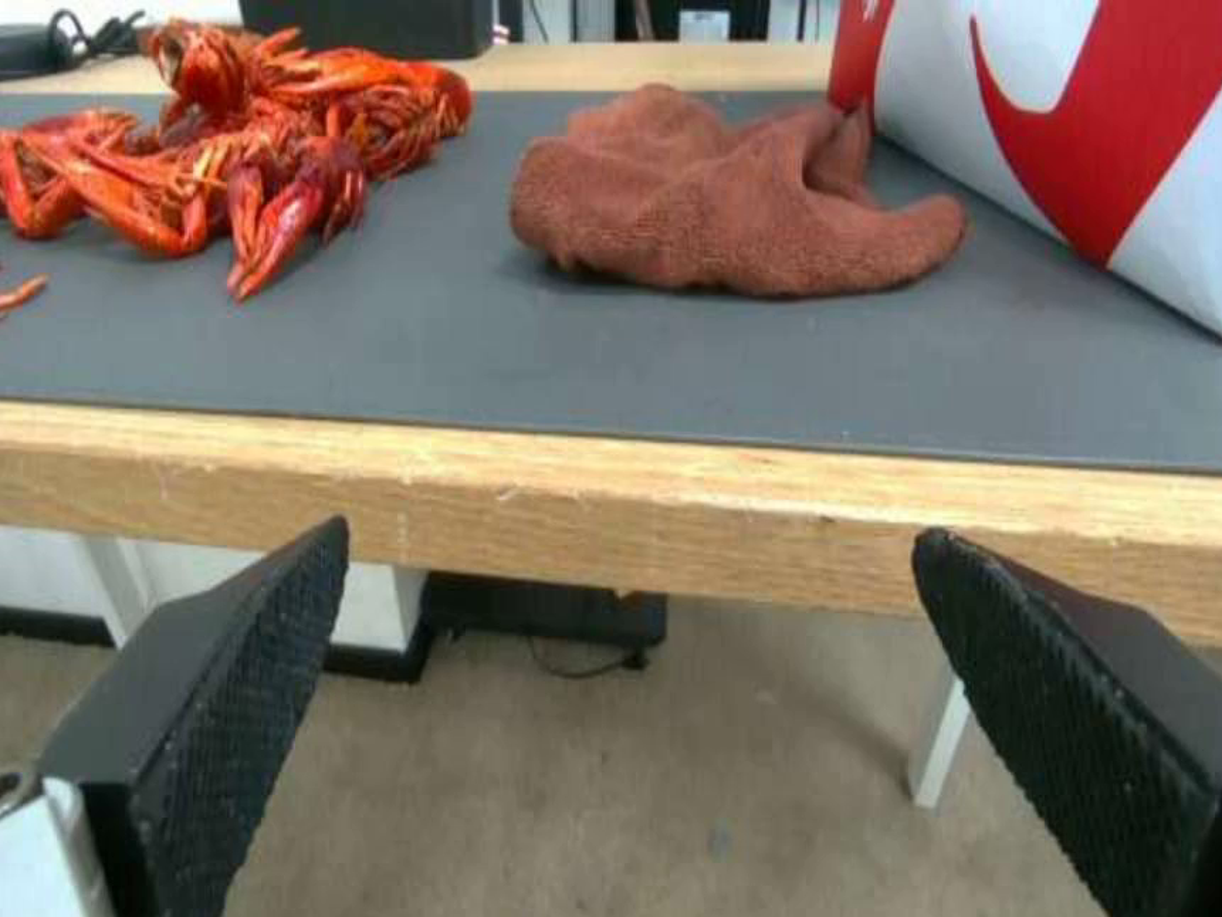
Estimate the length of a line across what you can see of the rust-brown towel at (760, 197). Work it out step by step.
True size ≈ 17.7 cm
Opposite edges: (516, 170), (966, 220)
Size in pixels = √((966 - 516)² + (220 - 170)²) = 453 px
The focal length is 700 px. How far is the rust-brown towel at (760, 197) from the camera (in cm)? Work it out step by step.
Distance from the camera = focal length · true size / size in pixels = 700 · 17.7 / 453 = 27.4 cm
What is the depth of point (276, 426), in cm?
20.2
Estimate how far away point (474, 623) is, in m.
1.19
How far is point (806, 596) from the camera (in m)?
0.17
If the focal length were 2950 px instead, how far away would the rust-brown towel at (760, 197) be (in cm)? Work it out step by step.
Distance from the camera = focal length · true size / size in pixels = 2950 · 17.7 / 453 = 115.3 cm
